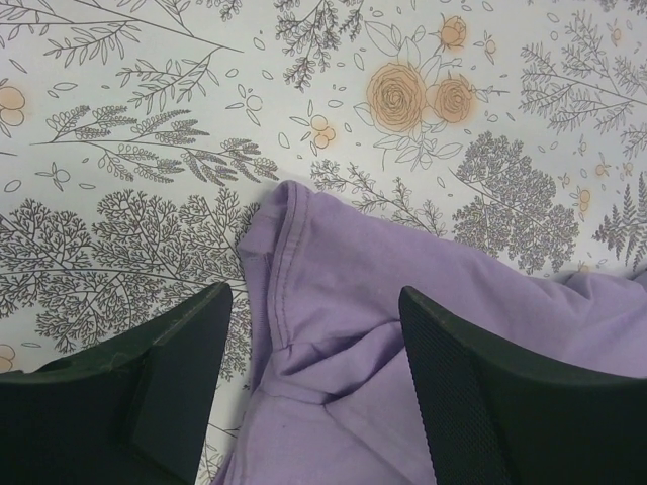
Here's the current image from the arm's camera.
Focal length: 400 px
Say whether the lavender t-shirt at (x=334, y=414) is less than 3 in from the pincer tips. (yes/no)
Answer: no
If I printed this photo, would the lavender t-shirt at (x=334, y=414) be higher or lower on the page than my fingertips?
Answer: lower
